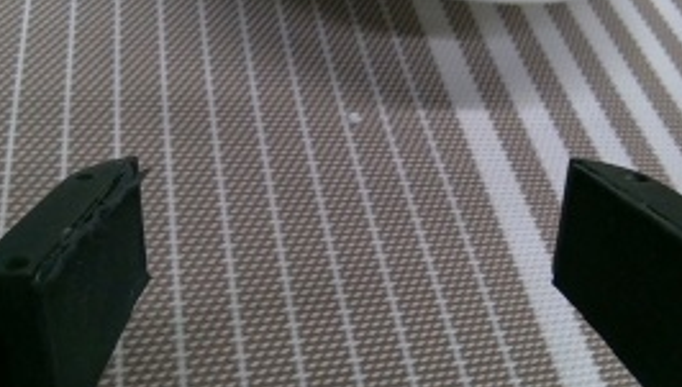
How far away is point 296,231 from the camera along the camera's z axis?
14.1 centimetres

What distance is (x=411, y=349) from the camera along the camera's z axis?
13.5 cm

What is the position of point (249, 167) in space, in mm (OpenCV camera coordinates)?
(-24, -7, 147)

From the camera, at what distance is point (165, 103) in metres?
0.149

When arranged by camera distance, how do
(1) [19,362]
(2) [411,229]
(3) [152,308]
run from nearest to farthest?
(1) [19,362] < (3) [152,308] < (2) [411,229]

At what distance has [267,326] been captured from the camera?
12.8 cm

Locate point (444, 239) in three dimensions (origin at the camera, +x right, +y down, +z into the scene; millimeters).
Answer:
(27, 12, 152)

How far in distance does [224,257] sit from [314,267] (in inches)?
0.87

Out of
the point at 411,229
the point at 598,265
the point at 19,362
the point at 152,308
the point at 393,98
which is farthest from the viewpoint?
the point at 393,98

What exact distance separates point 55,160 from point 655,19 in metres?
0.230

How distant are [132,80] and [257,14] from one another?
0.048 meters

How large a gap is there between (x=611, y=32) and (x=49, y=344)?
0.223 meters

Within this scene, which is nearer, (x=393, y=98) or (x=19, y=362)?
(x=19, y=362)

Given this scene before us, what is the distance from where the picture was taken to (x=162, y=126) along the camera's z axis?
0.478 ft

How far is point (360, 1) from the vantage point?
191 mm

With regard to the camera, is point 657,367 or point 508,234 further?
point 508,234

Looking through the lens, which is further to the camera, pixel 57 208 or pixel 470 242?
pixel 470 242

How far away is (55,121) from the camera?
0.453 feet

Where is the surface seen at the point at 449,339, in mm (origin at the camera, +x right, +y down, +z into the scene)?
(26, 35, 138)

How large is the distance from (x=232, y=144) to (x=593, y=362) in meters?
0.107

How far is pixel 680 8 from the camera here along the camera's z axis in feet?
0.787

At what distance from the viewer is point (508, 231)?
158 millimetres

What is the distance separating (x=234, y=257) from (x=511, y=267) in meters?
0.073
